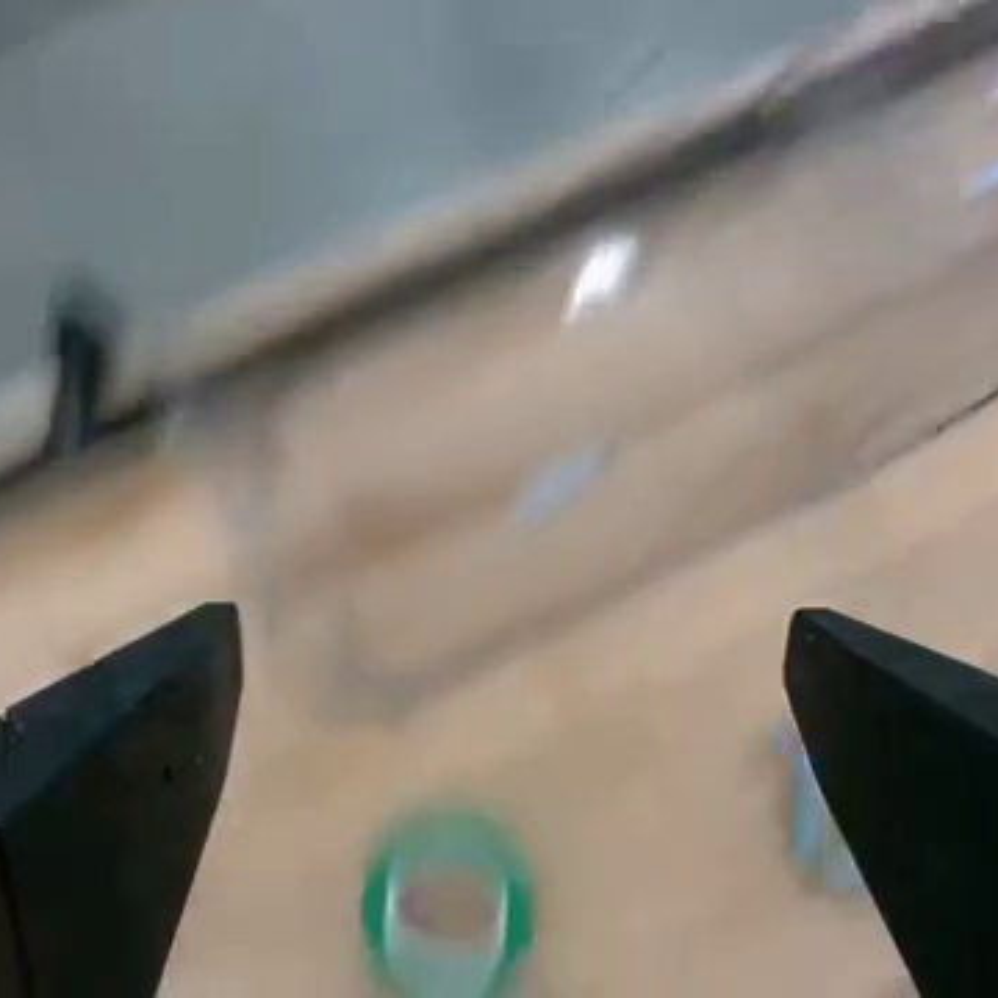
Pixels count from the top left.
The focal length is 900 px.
**Q: how far are the fingertips from the green tape at x=447, y=902? A rough figure will do.**
26 centimetres

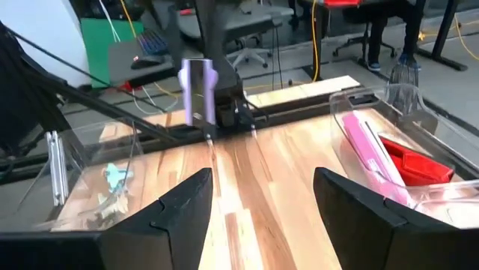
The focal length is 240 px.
**Q: how far are the fingertips from the pink stapler at x=370, y=153? A rough figure will do.**
31 centimetres

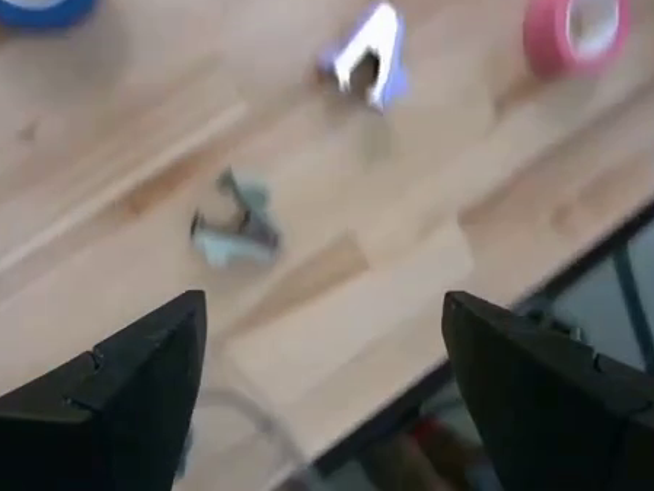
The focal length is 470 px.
**Q: how far are the fingertips from the greenish staple remover at x=235, y=232? A rough figure will do.**
16 centimetres

